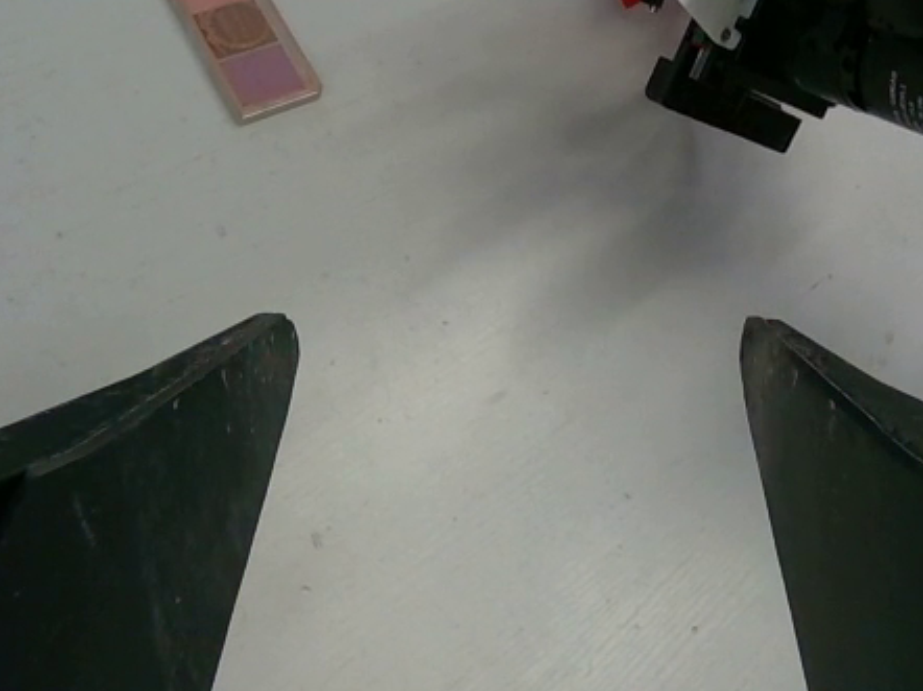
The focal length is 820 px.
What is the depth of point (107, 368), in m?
0.351
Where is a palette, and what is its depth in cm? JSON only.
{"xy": [264, 78], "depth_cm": 42.7}
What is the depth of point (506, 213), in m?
0.438
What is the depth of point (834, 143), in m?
0.525
